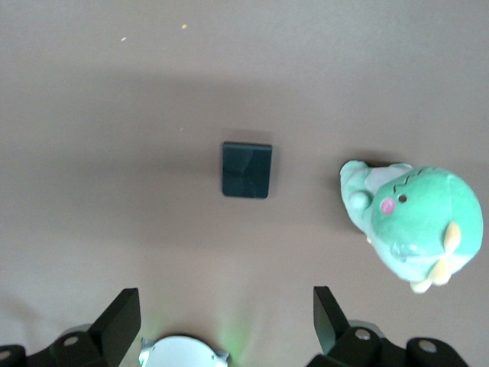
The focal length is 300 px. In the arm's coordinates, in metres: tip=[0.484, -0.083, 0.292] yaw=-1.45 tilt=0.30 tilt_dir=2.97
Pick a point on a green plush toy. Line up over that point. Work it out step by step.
Green plush toy: at (418, 214)
Spot straight below the gripper: (254, 148)
Gap right in the picture ~ 0.166 m
Gap up in the picture ~ -0.019 m
Picture right, in the arm's axes = (cos(yaw), sin(yaw)) = (cos(-1.45), sin(-1.45)) = (0.121, -0.993)
Picture up, in the arm's axes = (-sin(yaw), cos(yaw)) = (0.993, 0.121)
Move = gap right * picture right + gap up * picture up = 0.166 * (0.121, -0.993) + (-0.019) * (0.993, 0.121) = (0.001, -0.167) m
Target = tip + move = (0.484, -0.083) + (0.001, -0.167) = (0.485, -0.250) m
Length of the move = sqrt(0.001**2 + (-0.167)**2) = 0.167 m
Lined up to begin with (within 0.02 m)? 0.167 >= 0.02, so no
